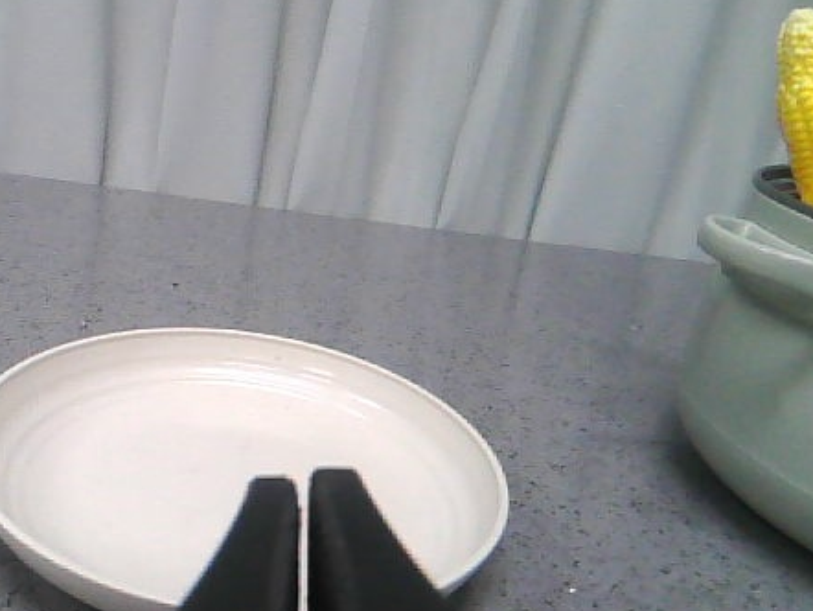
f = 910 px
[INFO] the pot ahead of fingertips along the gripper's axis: 214 mm
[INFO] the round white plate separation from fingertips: 247 mm
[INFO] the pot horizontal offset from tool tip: right by 194 mm
